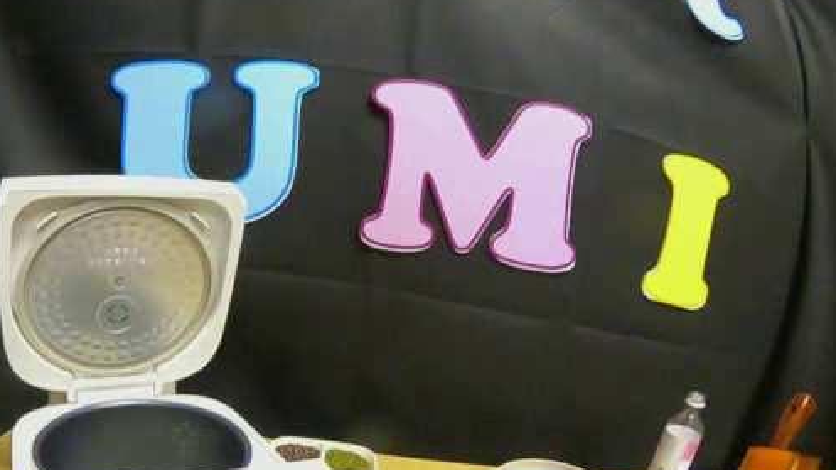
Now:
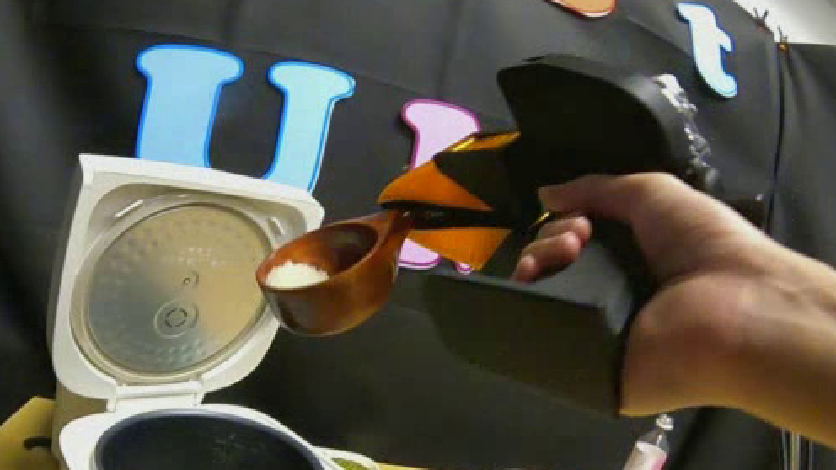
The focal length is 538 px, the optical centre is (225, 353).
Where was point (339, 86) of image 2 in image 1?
[304, 79]
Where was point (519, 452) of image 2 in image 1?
[546, 441]
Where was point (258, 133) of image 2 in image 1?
[232, 134]
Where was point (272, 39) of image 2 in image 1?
[234, 42]
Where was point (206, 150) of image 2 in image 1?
[185, 156]
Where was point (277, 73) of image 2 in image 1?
[242, 74]
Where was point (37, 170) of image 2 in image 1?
hidden
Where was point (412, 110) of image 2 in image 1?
[383, 92]
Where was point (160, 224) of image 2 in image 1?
[81, 231]
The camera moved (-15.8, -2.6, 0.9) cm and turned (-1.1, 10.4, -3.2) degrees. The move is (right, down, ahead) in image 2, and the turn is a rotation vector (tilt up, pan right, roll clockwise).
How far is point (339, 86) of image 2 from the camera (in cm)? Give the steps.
In image 1: (304, 79)
Lens distortion: too large to triangulate
Estimated depth ~ 72.0 cm
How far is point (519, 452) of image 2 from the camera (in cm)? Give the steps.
In image 1: (546, 441)
Lens distortion: too large to triangulate
Estimated depth ~ 88.5 cm
